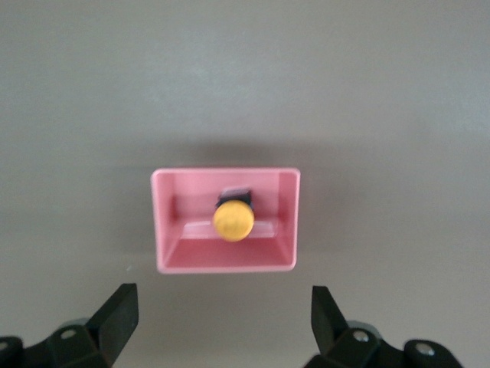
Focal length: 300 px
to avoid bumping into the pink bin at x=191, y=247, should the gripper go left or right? right
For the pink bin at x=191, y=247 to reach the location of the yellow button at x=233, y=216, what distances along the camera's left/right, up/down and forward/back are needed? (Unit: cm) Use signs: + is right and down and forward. +5.4, -4.4, -7.0
